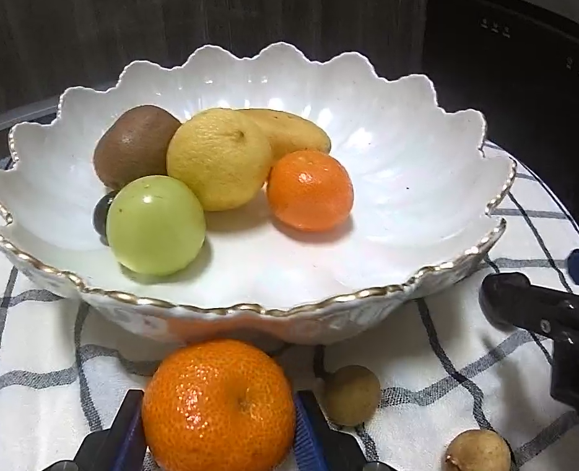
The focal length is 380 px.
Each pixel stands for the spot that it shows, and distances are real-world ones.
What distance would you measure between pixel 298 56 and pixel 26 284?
27.1 cm

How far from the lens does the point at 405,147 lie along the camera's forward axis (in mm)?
258

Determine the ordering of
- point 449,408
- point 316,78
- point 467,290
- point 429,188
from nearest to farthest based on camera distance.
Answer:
point 449,408 → point 467,290 → point 429,188 → point 316,78

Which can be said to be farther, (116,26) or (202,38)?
(202,38)

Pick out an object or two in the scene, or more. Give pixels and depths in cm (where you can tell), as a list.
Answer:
- orange mandarin (219,415): 8.8 cm
- kiwi (134,145): 20.3 cm
- white scalloped bowl (410,266)
- green fruit (156,226): 16.1 cm
- mango (295,127): 24.1 cm
- lemon (221,158): 17.9 cm

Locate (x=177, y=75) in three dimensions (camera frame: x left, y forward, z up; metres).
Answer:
(0.087, 0.291, 0.137)

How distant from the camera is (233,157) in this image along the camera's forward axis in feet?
0.590

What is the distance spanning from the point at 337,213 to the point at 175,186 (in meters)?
0.083

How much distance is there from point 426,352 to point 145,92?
10.65 inches

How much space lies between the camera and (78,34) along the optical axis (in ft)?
1.816

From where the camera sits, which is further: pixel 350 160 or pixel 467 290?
pixel 350 160

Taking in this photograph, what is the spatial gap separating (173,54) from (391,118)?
538mm

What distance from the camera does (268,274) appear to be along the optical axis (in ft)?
0.613

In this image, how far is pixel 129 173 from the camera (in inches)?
8.02

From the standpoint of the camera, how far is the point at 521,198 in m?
0.280

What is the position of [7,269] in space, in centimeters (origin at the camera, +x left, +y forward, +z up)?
(17.3, 18.9, -1.5)

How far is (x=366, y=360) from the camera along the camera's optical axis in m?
0.160

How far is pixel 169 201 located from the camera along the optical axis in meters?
0.165
